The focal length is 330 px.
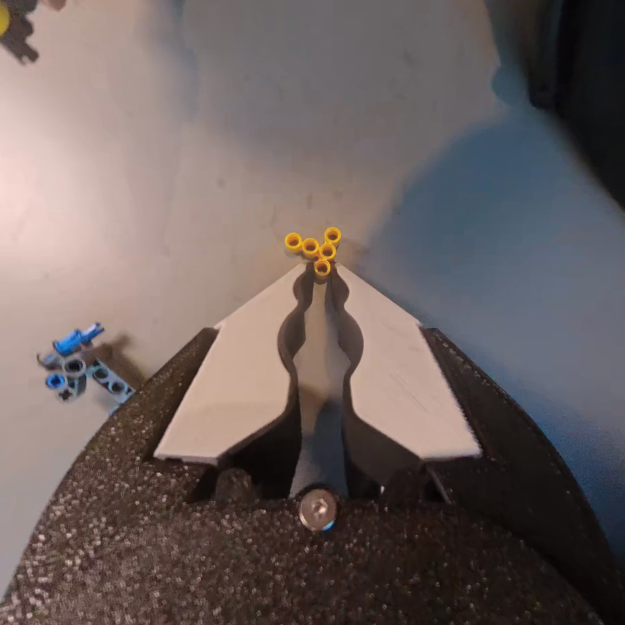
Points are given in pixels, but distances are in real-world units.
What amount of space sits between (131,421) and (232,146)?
138mm

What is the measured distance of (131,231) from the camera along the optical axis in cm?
15.6

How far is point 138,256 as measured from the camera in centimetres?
15.5

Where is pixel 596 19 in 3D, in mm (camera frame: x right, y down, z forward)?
(119, -123, 127)

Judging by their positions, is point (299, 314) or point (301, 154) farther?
point (301, 154)

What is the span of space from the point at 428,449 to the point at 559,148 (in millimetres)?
182

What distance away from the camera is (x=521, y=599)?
43 millimetres

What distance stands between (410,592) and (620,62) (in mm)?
204

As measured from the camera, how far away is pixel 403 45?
0.549 feet

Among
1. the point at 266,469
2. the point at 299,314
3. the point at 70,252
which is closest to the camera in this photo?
the point at 266,469

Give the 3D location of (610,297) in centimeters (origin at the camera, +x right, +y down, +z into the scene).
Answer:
(14.6, -0.8, 15.3)

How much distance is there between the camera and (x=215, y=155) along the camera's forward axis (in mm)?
161

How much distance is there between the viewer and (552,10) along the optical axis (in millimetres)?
134

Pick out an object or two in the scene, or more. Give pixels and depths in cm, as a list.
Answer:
- counter [105, 184]: 15.9 cm
- yellow angled beam [314, 248]: 15.6 cm

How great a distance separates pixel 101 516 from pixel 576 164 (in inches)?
9.01

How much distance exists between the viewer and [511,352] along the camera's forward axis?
15.1cm

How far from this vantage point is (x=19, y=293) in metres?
0.153
